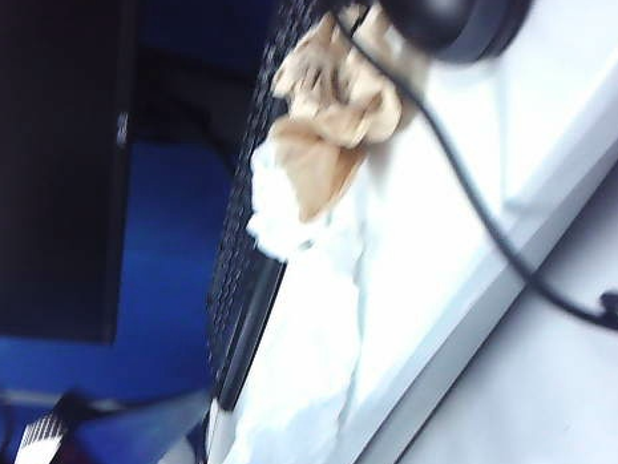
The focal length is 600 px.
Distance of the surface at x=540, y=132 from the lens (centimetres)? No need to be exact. 17 cm
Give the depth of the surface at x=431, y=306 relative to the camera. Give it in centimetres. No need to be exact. 22 cm
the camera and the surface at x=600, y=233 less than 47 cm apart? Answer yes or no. yes
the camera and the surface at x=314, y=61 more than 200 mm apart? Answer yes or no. yes
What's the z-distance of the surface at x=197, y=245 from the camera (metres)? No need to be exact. 0.80 m
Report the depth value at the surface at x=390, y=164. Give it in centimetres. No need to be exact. 28 cm
